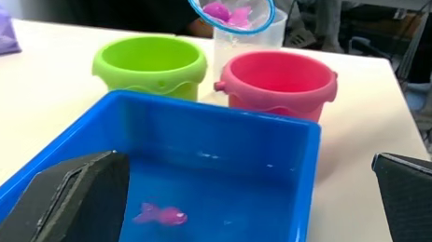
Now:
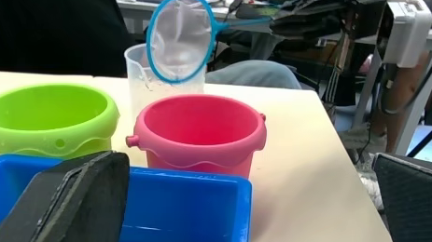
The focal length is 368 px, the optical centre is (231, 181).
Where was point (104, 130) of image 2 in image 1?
[196, 76]
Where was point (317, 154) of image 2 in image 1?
[383, 116]
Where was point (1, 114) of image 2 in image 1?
[115, 56]
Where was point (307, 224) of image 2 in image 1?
[366, 176]
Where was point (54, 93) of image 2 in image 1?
[153, 44]
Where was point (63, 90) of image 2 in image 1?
[161, 41]
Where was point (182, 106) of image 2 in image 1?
[262, 60]
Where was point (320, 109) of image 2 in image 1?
[391, 76]
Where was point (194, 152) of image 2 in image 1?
[273, 97]
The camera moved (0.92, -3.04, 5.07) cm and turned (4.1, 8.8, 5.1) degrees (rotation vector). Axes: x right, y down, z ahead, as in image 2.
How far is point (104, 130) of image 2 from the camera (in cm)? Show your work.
Match in image 1: (196, 76)
Lens distortion: small
With the camera's turn undone = (196, 76) rotated by (-4.1, -8.8, -5.1) degrees = (131, 107)
Parallax in x = 131 − 104 = 27 px
Pixels from centre = 131 − 231 = -100 px
Depth = (focal length × move right − pixels from centre × move ahead) / parallax = (368 × 0.92 − (-100) × 5.07) / 27 = (338.56 − (-507)) / 27 = 845.56 / 27 = 31.3 cm
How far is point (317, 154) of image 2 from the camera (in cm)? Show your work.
Match in image 1: (383, 116)
Lens distortion: small
With the camera's turn undone = (383, 116) rotated by (-4.1, -8.8, -5.1) degrees = (314, 135)
Parallax in y = 135 − 154 = -19 px
Pixels from centre = 135 − 181 = -46 px
Depth = (focal length × move down − pixels from centre × move ahead) / parallax = (368 × (-3.04) − (-46) × 5.07) / (-19) = (-1118.72 − (-233.22)) / (-19) = -885.5 / (-19) = 46.6 cm
